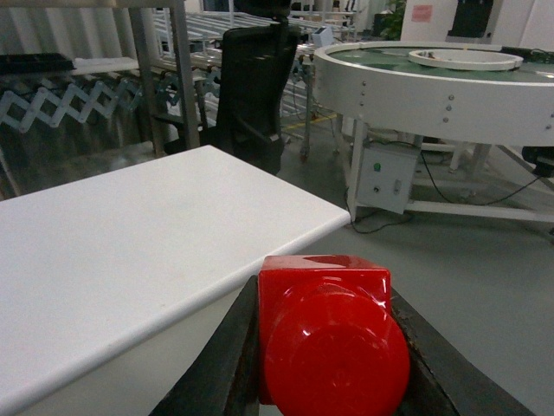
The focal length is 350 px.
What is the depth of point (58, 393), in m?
0.372
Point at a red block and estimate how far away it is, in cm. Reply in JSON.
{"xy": [333, 350], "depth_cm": 6.4}
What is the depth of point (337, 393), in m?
0.064
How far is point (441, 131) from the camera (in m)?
1.455
